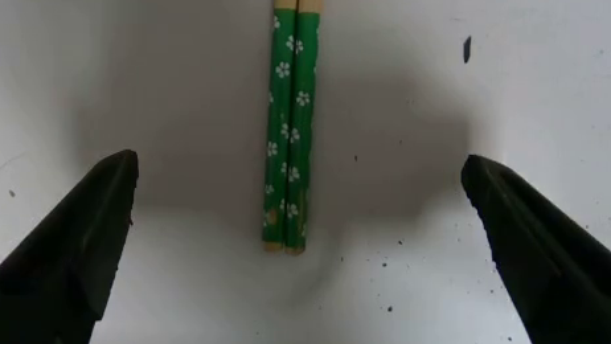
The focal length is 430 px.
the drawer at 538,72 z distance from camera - 0.136 m
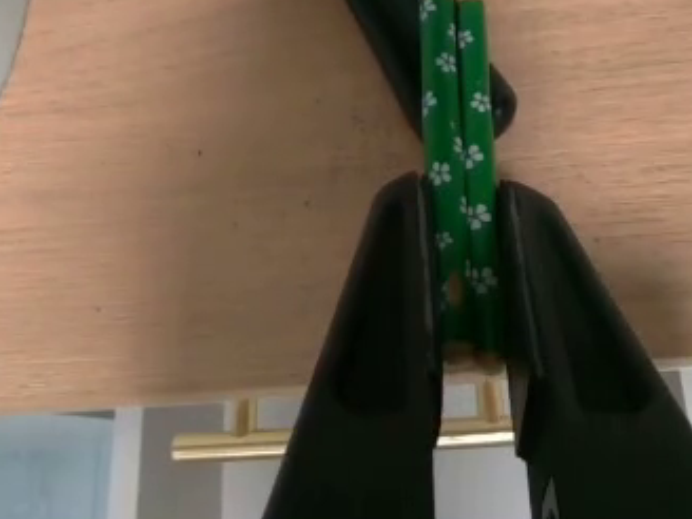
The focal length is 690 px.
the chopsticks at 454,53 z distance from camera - 0.141 m
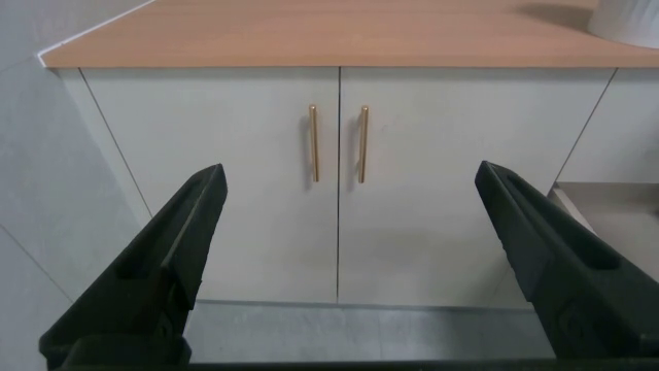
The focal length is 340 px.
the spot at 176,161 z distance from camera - 0.570 m
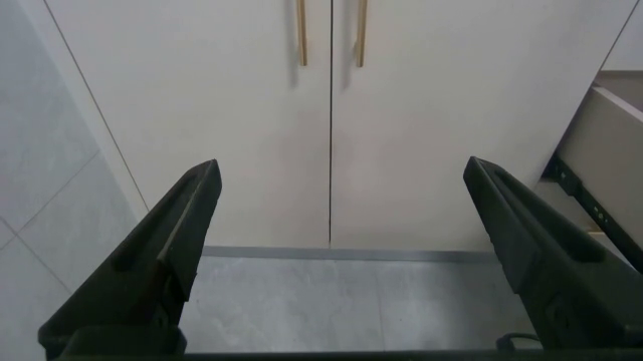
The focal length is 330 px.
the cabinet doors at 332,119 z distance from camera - 0.522 m
